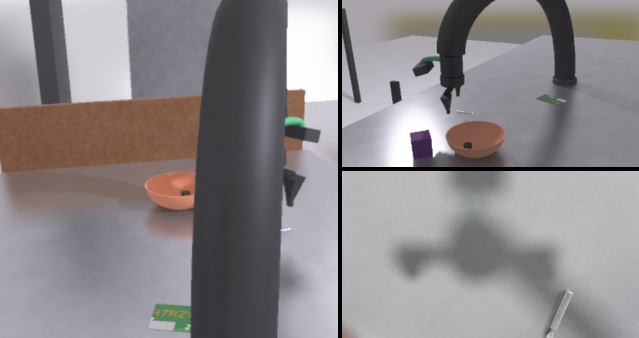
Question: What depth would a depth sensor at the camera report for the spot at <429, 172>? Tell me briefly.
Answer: The camera is 130 millimeters from the spot at <429, 172>.

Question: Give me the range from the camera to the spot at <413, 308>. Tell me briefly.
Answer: About 151 millimeters from the camera.

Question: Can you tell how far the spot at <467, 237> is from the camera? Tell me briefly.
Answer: 140 millimeters or so.

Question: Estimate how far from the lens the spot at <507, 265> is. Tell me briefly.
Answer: The depth is 146 millimeters.

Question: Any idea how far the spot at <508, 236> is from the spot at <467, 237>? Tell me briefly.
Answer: Just about 23 millimeters.

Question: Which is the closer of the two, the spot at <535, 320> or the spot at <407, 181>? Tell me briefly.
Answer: The nearer one is the spot at <407, 181>.

